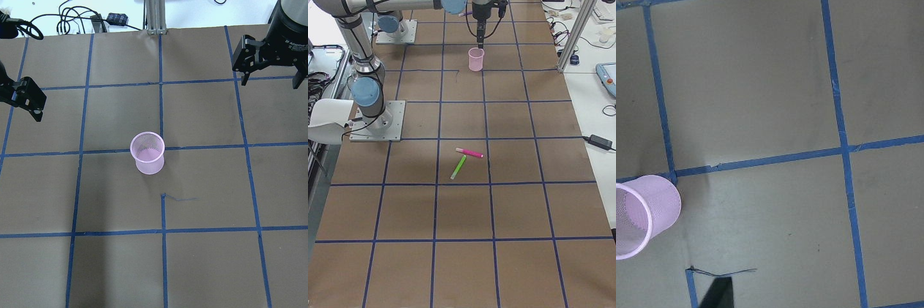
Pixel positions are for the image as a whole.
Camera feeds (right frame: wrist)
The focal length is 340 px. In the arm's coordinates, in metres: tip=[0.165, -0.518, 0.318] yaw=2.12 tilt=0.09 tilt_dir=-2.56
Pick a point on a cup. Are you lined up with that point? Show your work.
Cup: at (627, 215)
Going straight down, the gripper lands at: (820, 198)
Offset right in the image: about -0.260 m
Offset up in the image: about -0.015 m
Image right, in the arm's axes = (cos(yaw), sin(yaw)) = (cos(2.12), sin(2.12)) = (-0.522, 0.853)
Image up, in the arm's axes = (-sin(yaw), cos(yaw)) = (-0.853, -0.522)
Move = offset right * image right + offset up * image up = -0.260 * (-0.522, 0.853) + (-0.015) * (-0.853, -0.522) = (0.149, -0.214) m
New position = tip + move = (0.165, -0.518) + (0.149, -0.214) = (0.314, -0.732) m
Length of the move = sqrt(0.149^2 + (-0.214)^2) = 0.261 m
Lined up (within 0.02 m)? 0.261 >= 0.02, so no
